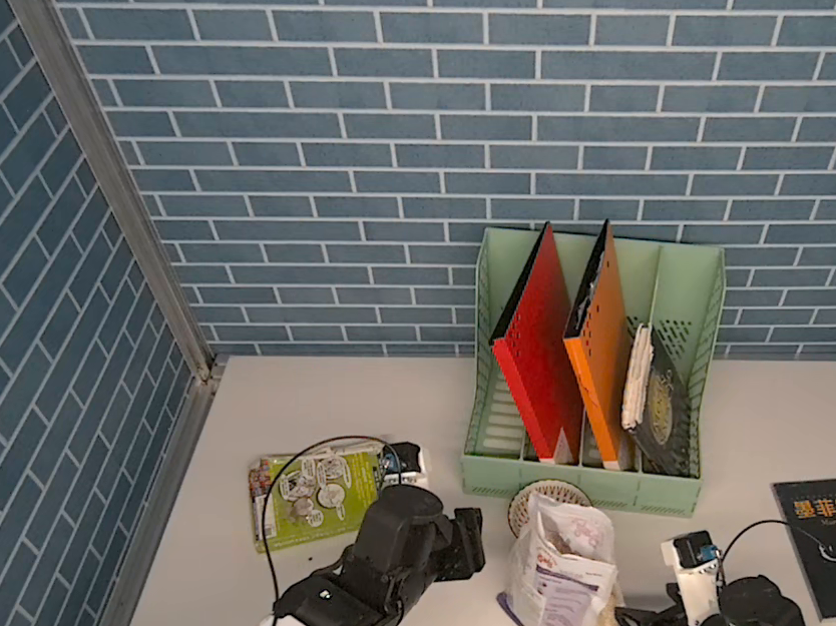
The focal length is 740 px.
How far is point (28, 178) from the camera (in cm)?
83.9
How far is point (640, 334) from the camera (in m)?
0.952
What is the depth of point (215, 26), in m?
0.860
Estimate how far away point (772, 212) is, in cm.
105.7
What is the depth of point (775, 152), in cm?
98.2
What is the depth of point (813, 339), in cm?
124.9
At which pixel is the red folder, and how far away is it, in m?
(535, 355), 0.876 m
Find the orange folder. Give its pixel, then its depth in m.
(601, 355), 0.935 m
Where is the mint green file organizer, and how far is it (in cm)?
(679, 285), 105.0 cm
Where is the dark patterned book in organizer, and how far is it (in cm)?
(668, 435), 101.6 cm
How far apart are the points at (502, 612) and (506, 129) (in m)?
0.621
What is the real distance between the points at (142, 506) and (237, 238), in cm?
42.1
